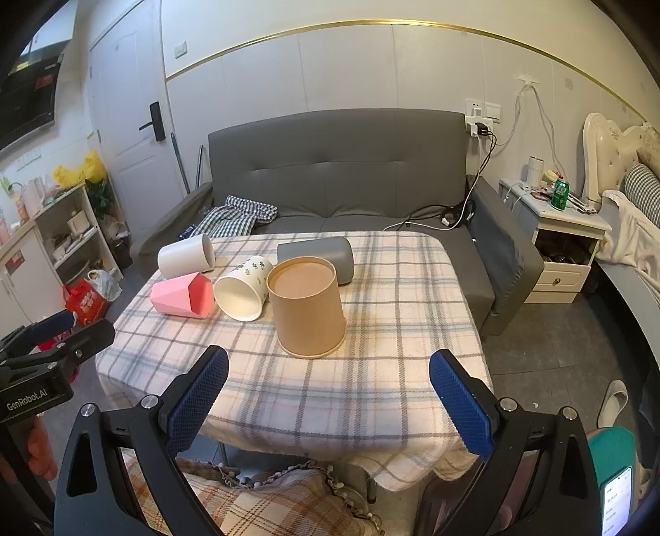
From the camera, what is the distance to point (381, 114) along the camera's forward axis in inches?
32.65

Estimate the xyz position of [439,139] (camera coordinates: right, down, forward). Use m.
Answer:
(0.428, -0.535, 0.824)

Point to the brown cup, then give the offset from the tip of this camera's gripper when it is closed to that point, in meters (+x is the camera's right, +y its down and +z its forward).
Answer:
[307, 307], offset (-0.023, -0.007, 0.115)

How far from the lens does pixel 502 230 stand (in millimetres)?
620

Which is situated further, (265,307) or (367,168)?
(367,168)

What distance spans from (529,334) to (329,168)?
108.6cm

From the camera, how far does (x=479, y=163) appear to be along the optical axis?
0.913 m

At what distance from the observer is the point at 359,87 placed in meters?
0.851

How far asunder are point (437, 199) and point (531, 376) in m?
0.787

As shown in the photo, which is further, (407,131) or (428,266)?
(407,131)

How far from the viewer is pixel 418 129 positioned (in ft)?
2.708

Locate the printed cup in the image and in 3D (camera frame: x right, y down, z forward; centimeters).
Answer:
(243, 289), at (-11.2, 1.6, 31.6)

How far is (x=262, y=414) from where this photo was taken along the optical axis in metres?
0.227

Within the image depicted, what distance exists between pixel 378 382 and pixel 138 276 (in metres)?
1.906

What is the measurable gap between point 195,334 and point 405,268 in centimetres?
33.8

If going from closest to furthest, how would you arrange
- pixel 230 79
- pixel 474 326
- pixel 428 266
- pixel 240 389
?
pixel 240 389
pixel 474 326
pixel 428 266
pixel 230 79

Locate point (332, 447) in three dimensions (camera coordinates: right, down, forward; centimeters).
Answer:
(0.3, 16.4, 20.4)

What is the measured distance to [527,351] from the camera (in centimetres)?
73.2

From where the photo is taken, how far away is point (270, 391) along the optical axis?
25.1 cm
